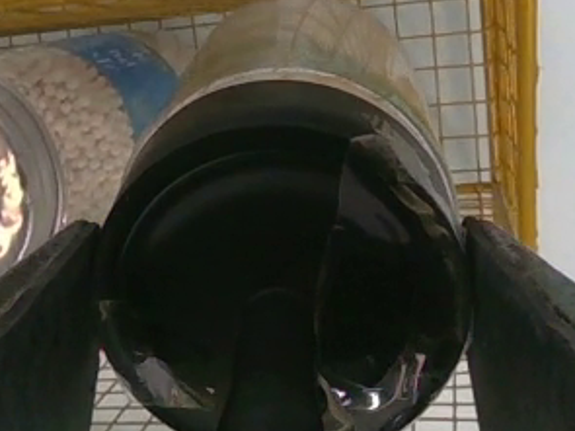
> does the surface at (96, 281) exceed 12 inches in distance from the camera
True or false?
false
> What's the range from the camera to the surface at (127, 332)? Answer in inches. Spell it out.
five inches
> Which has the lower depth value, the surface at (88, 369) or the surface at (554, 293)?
the surface at (554, 293)
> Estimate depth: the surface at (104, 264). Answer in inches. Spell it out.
five inches
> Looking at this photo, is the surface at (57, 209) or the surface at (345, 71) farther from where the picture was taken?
the surface at (57, 209)
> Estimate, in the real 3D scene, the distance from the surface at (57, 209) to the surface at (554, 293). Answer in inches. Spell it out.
five inches
